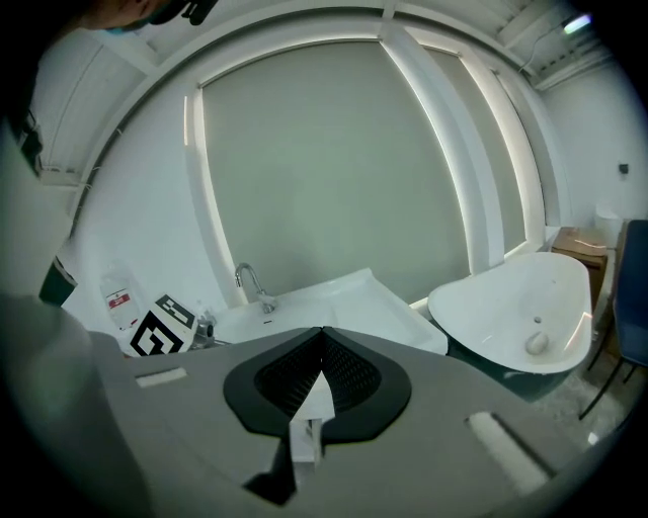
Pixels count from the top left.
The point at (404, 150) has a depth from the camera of 77.2 cm.
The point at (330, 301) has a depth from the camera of 64.3 cm.
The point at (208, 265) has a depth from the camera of 70.0 cm.
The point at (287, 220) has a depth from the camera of 82.7 cm.
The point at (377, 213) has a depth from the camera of 82.8 cm.
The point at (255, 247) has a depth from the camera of 84.8 cm.
